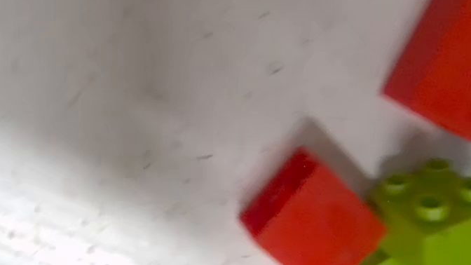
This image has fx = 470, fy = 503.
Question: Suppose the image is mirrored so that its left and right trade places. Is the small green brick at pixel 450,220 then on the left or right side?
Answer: Left.

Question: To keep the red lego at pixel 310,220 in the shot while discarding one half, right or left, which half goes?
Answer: Left.

